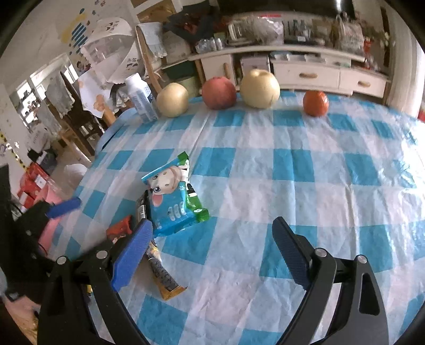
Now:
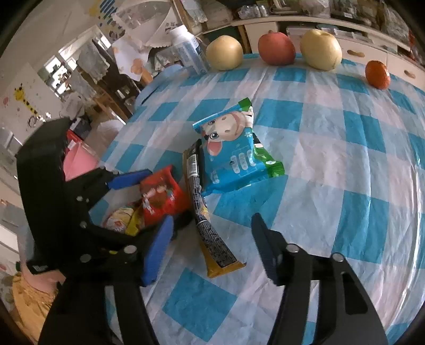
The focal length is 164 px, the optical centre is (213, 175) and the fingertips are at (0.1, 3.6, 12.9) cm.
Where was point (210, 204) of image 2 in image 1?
[159, 244]
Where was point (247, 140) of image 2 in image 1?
[180, 193]
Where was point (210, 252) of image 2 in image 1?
[159, 280]
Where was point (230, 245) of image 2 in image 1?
[174, 274]
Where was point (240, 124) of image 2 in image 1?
[176, 178]
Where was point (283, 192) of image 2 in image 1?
[213, 231]
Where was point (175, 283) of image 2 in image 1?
[141, 306]
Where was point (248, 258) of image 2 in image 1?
[191, 283]
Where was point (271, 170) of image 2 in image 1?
[198, 216]
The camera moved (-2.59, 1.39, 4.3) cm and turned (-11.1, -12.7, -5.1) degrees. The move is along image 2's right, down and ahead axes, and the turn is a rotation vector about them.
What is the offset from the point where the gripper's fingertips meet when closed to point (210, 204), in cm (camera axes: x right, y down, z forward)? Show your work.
Match in image 1: (159, 244)
Lens distortion: too large to triangulate
Depth ≈ 15.6 cm
Right of the camera = (x − centre x) × depth / focal length = (210 − 213) × 15.6 / 164 = -0.3 cm
Down from the camera = (y − centre y) × depth / focal length = (204 − 175) × 15.6 / 164 = 2.8 cm
From the fingertips = (right, down, depth) − fingertips = (-0.3, 2.8, 15.6) − (0.1, 3.6, 12.9) = (-0.4, -0.8, 2.7) cm
Between the fingers? no
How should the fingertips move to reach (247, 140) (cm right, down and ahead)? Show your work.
Match in image 1: (180, 193)
Lens distortion: too large to triangulate
Depth ≈ 14.1 cm
Right of the camera = (x − centre x) × depth / focal length = (247 − 213) × 14.1 / 164 = 2.9 cm
Down from the camera = (y − centre y) × depth / focal length = (140 − 175) × 14.1 / 164 = -3.0 cm
From the fingertips = (right, down, depth) − fingertips = (2.9, -3.0, 14.1) − (0.1, 3.6, 12.9) = (2.8, -6.6, 1.2) cm
Between the fingers? no
